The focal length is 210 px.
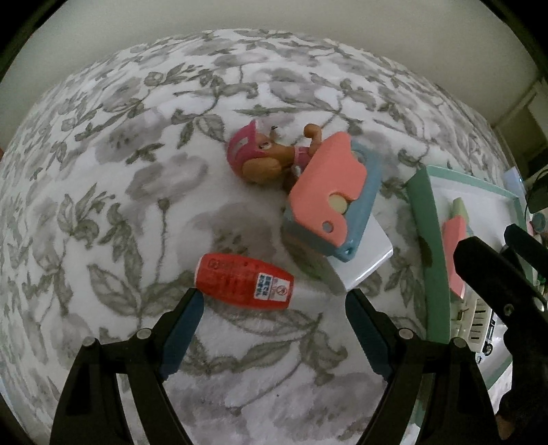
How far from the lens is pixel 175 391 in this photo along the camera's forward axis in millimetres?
99

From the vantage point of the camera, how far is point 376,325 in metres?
0.077

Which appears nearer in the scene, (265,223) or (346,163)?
(346,163)

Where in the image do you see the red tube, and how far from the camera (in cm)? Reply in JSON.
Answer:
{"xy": [244, 286], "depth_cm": 10.6}

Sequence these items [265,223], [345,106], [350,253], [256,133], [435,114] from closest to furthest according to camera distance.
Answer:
1. [350,253]
2. [256,133]
3. [265,223]
4. [345,106]
5. [435,114]

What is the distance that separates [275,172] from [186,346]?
0.103 meters

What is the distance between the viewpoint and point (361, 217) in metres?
0.096

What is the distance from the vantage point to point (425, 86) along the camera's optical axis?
9.08 inches

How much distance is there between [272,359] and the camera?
11.2 centimetres

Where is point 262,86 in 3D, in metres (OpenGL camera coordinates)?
(-0.010, 0.146, -0.168)

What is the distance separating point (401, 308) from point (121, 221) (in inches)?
8.53

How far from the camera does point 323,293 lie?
12.6cm

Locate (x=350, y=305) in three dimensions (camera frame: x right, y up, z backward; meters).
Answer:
(0.042, -0.038, -0.103)

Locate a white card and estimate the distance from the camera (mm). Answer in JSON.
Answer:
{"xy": [366, 255], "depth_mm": 108}

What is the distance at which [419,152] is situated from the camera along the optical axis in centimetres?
16.4

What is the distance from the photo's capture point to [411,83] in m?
0.222

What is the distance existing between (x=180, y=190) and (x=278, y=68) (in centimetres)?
18.3

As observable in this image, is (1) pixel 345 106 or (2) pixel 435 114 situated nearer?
(1) pixel 345 106

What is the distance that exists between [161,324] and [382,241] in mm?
122

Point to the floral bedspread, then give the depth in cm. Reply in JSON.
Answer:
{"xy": [137, 164], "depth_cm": 14.0}
